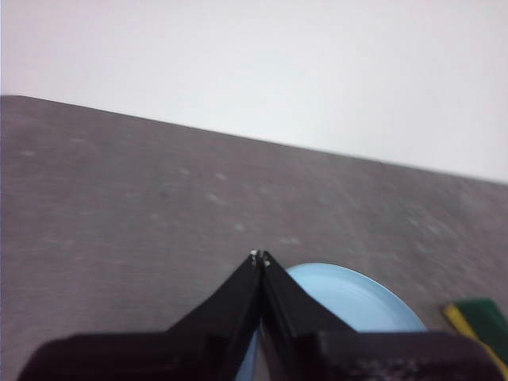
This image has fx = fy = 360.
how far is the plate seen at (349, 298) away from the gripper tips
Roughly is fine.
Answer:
Something like 37 centimetres.
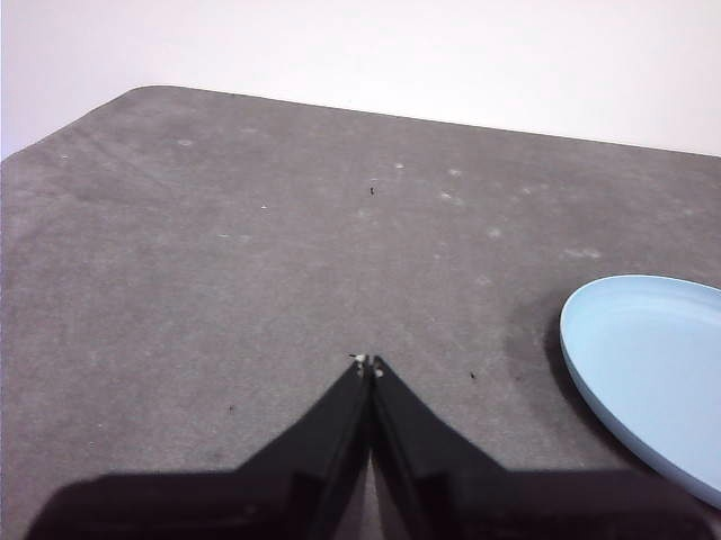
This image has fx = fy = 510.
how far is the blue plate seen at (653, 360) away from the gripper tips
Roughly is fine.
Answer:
Something like 28 centimetres.
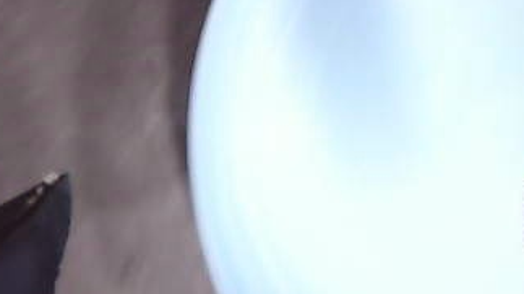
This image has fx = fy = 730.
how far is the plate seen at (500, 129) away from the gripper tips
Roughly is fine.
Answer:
Something like 13 centimetres.
